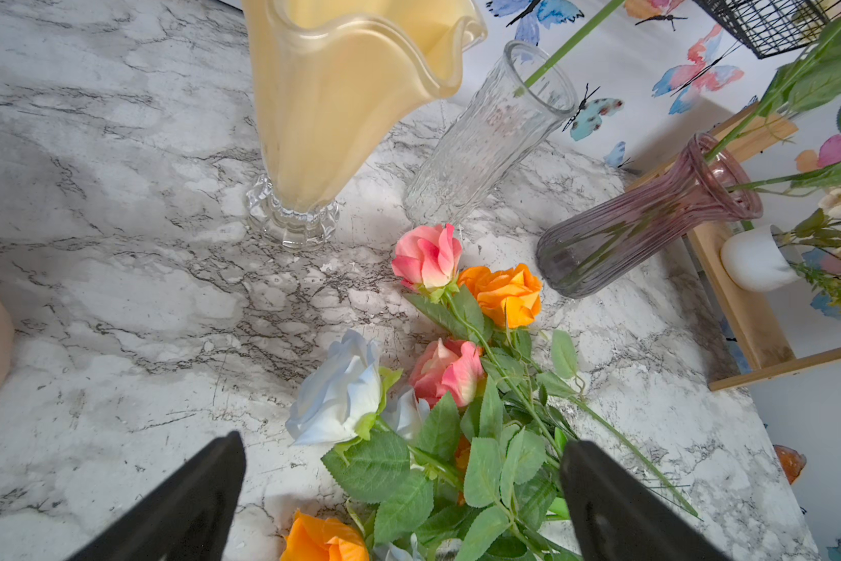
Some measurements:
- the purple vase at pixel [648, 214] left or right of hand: Right
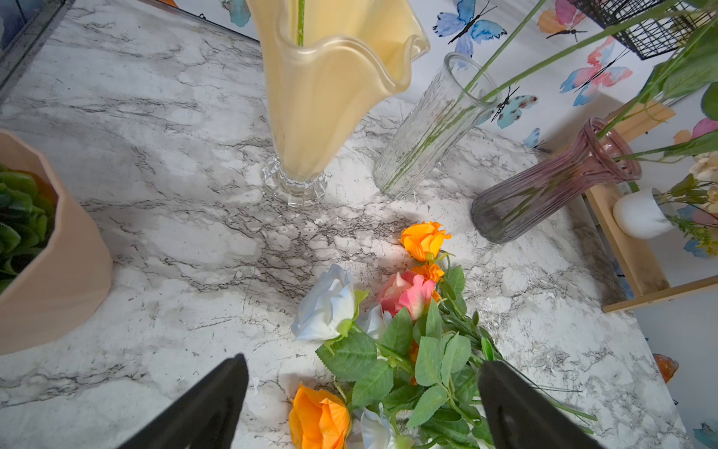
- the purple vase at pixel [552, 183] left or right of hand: Right
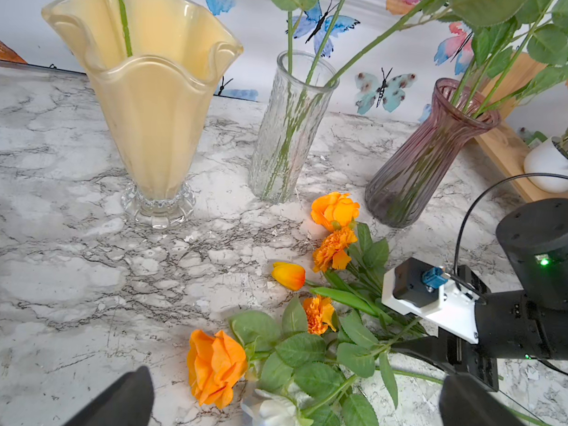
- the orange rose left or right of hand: Left
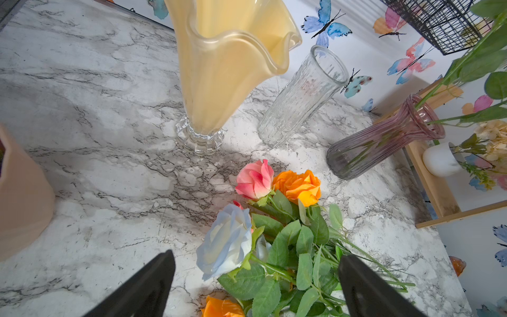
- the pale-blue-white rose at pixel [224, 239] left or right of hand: Left
